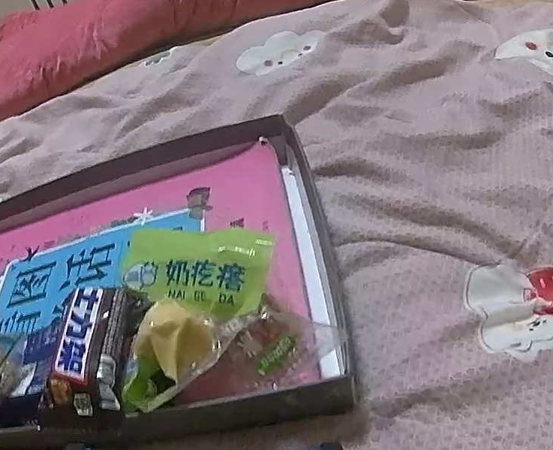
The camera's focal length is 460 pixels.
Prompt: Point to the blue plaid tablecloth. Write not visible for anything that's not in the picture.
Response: not visible

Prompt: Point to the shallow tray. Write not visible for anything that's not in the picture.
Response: (x=238, y=412)

